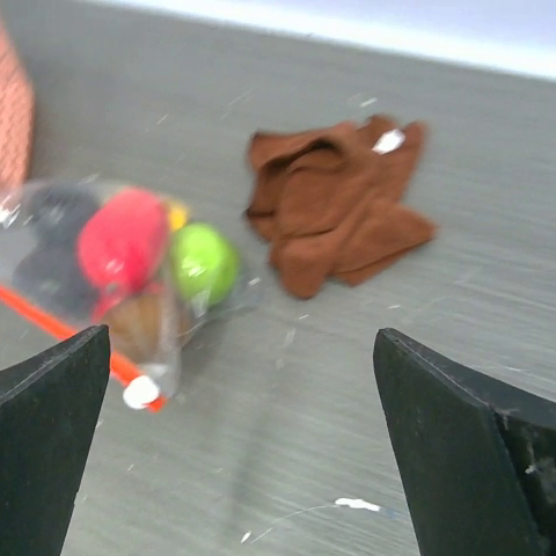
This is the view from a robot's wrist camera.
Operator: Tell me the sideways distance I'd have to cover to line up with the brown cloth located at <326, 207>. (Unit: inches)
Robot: Right by 3.1in
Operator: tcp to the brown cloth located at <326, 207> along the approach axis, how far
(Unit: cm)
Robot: 25.6cm
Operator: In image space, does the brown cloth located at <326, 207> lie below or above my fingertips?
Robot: Above
